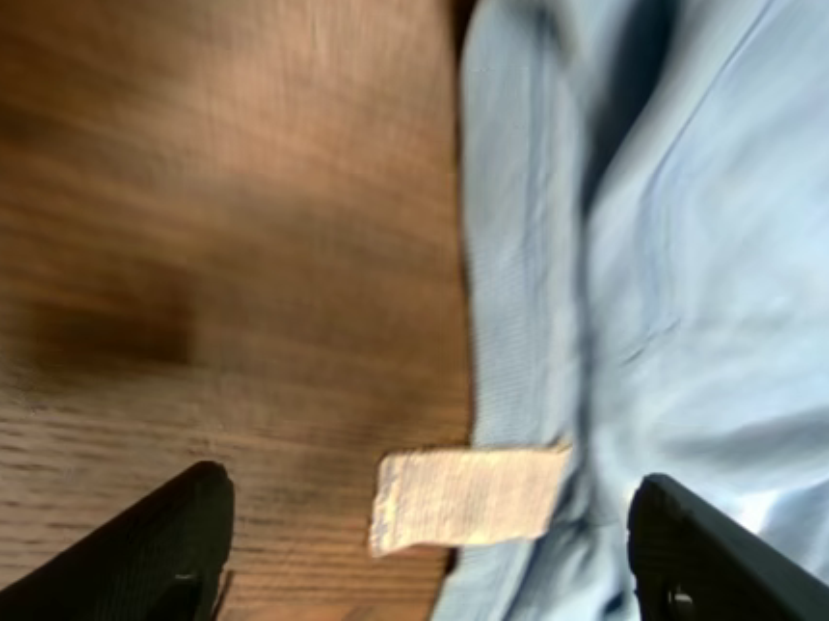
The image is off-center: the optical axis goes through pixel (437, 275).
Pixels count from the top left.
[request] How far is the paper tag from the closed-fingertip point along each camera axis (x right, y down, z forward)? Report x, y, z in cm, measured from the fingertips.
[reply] [0.7, 1.8, 5.2]
